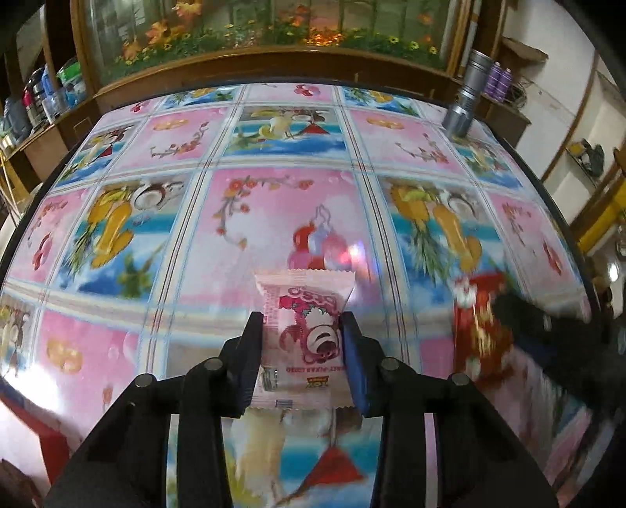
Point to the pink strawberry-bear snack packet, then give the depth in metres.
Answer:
(305, 336), 0.100 metres

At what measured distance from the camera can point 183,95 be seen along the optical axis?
0.30m

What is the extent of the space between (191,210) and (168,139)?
14.4cm

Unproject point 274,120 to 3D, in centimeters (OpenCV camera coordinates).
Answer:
(-3.2, -16.2, 25.5)

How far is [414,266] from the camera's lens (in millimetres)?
152

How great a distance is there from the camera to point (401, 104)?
31.4 centimetres

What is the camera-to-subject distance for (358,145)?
0.23 m

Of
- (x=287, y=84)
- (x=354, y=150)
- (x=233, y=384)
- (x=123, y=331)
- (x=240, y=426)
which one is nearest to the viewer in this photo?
(x=233, y=384)

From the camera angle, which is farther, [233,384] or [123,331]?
[123,331]

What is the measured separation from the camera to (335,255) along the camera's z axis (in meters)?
0.15

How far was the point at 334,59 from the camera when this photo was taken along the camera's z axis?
0.76m

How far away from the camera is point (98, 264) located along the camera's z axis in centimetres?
14.1

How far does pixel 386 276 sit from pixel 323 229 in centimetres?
5.3

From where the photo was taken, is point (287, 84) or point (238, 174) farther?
point (287, 84)

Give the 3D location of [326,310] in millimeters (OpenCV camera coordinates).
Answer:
(12, 25, 107)

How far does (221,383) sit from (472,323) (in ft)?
0.51

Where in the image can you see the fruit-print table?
[157, 195]

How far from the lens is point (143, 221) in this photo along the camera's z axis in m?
0.17

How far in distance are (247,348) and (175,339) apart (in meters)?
0.07
